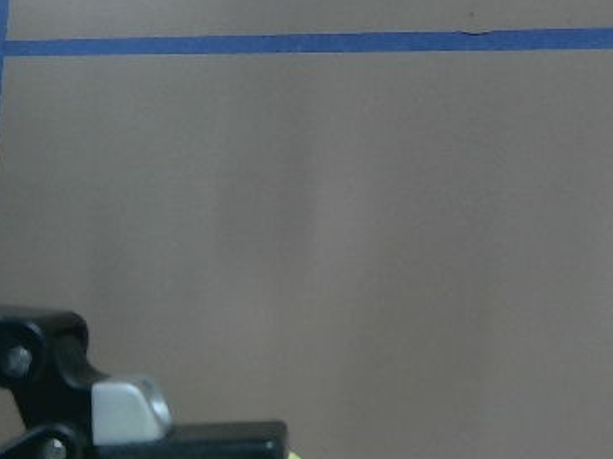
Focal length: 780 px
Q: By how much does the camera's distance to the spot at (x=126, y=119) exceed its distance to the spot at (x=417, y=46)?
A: 6.7 cm
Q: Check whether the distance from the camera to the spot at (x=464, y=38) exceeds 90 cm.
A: No
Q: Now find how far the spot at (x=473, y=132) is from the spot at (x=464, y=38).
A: 4.8 cm
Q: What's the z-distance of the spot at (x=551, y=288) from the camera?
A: 36.7 cm
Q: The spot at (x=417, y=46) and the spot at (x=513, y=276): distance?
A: 12.5 cm
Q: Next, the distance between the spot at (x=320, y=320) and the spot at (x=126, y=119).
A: 16.9 cm
